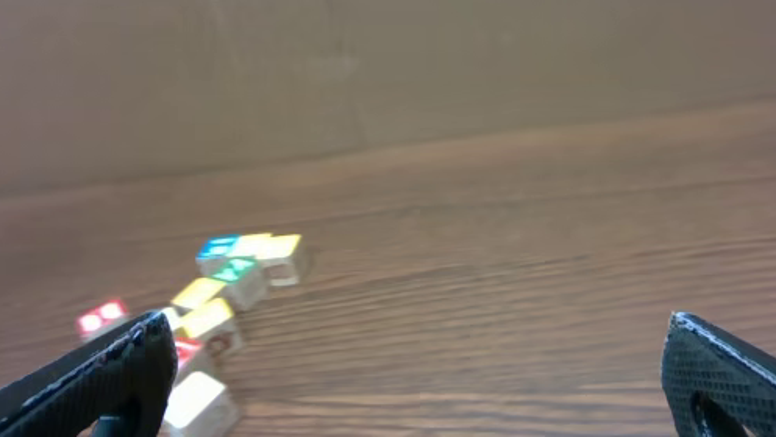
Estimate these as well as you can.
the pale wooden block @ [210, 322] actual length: 0.038 m.
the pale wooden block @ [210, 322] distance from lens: 0.359 m.
